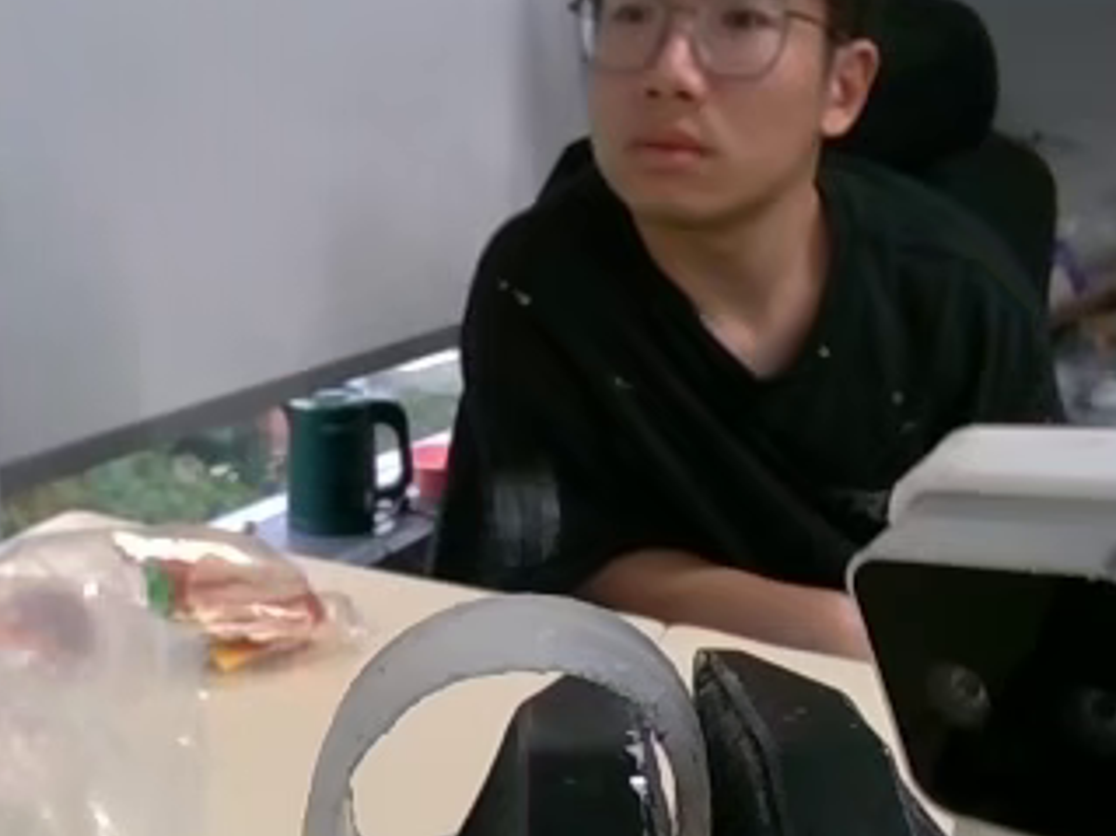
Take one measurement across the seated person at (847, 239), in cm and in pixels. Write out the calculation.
True size ~ 33.3 cm
Edges: (552, 179), (1025, 275)
Apparent size = sqrt((1025 - 552)**2 + (275 - 179)**2) = 483 px
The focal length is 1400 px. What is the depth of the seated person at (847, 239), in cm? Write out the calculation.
Depth = focal length * true size / apparent size = 1400 * 33.3 / 483 = 96.5 cm
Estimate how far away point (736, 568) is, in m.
0.961
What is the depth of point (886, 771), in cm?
8.1
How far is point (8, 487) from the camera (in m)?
1.036
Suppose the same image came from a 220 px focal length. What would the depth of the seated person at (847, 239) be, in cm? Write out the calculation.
Depth = focal length * true size / apparent size = 220 * 33.3 / 483 = 15.2 cm
